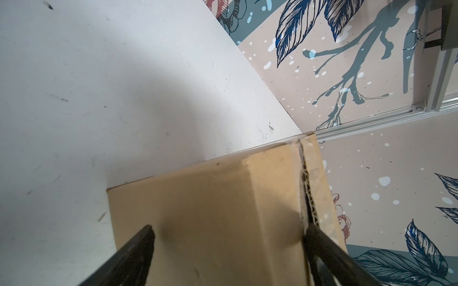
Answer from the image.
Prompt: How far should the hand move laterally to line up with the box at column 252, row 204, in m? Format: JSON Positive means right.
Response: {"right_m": 0.010}

